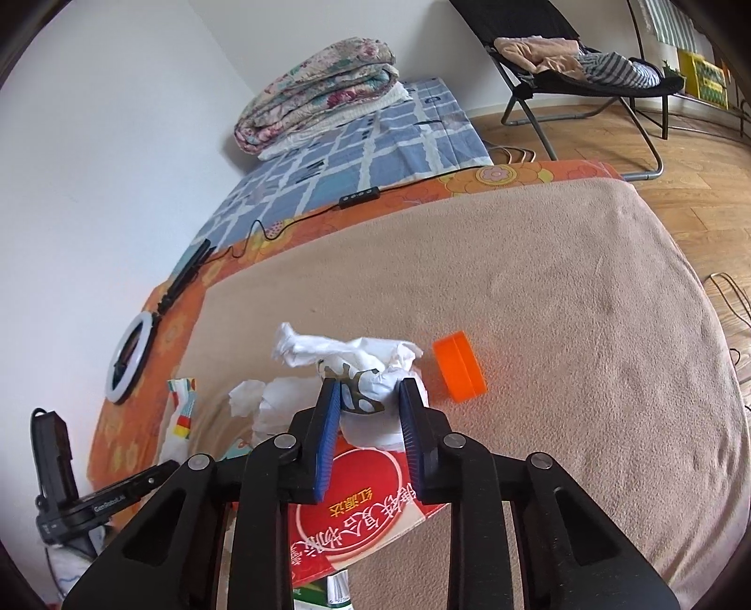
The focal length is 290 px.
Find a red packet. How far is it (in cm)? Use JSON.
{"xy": [356, 506], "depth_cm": 12.9}
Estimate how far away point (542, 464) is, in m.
0.060
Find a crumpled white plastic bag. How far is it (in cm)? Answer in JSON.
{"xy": [356, 352], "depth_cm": 12.2}
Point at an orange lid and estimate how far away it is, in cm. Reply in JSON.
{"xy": [459, 366], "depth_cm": 16.1}
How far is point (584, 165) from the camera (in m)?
0.295
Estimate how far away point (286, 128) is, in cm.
93.1
